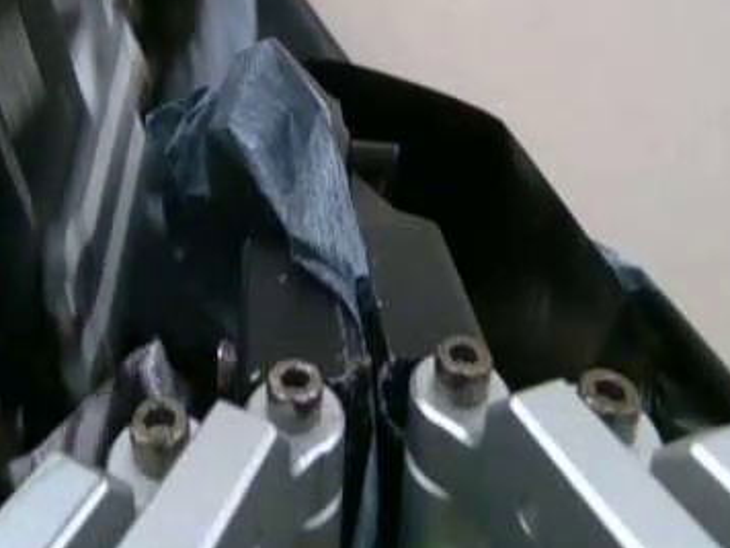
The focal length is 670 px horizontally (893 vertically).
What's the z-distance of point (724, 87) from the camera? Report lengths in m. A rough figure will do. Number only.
0.41
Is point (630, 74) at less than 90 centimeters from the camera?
Yep.
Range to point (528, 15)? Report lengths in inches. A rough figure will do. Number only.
16
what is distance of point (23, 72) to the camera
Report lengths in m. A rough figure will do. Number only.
0.11
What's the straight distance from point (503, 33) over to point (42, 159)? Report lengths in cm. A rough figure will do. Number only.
35
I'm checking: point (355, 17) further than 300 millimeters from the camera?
Yep.
